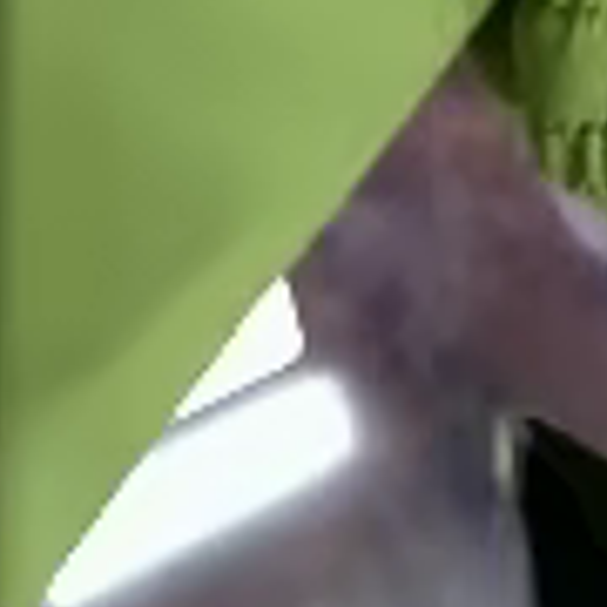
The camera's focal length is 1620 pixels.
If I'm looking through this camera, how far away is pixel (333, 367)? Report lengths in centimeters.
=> 23 centimeters
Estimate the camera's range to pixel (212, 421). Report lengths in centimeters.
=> 23 centimeters
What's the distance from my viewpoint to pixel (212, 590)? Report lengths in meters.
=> 0.23 meters
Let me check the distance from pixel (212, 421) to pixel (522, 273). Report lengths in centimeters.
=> 6 centimeters
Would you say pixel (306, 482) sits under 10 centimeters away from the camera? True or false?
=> false
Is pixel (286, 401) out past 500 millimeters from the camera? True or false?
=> false
